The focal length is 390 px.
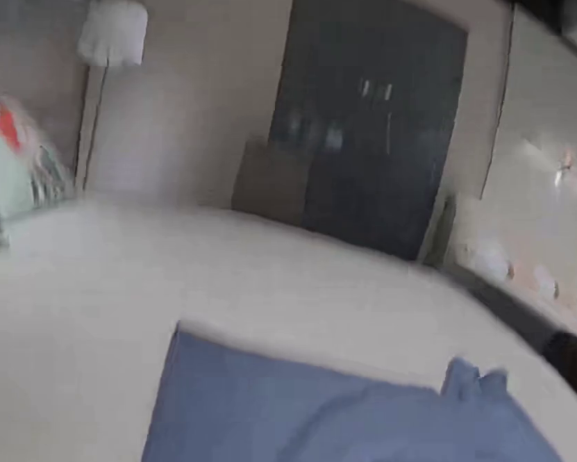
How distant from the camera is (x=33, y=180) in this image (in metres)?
0.86

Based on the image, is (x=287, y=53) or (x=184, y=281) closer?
(x=184, y=281)

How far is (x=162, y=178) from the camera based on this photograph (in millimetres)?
2818

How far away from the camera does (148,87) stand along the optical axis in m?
2.68

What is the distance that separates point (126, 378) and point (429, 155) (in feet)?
10.59

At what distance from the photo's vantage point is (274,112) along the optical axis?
2913 millimetres

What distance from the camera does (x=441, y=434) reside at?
47.0 centimetres

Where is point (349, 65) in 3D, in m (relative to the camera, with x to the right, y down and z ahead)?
(0.532, -1.252, 2.944)

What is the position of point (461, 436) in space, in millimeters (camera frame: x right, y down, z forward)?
(261, 254, 481)

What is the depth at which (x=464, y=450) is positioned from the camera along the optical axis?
44.7 cm

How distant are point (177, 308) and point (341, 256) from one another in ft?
2.80

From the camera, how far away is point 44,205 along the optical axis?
2.942 ft

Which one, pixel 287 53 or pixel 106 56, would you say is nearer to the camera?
pixel 106 56

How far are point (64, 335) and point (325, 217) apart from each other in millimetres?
2812

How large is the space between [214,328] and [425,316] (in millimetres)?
636

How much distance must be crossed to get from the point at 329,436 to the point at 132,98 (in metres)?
2.81

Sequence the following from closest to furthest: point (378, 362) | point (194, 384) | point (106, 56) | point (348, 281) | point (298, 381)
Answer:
point (194, 384) < point (298, 381) < point (378, 362) < point (348, 281) < point (106, 56)

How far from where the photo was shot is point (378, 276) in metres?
1.23

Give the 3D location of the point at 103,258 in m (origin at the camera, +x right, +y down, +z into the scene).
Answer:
(-0.351, 0.045, 0.697)

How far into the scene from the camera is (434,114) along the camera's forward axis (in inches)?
123.23

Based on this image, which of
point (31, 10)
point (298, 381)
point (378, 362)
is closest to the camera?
point (298, 381)

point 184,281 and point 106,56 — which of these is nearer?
point 184,281
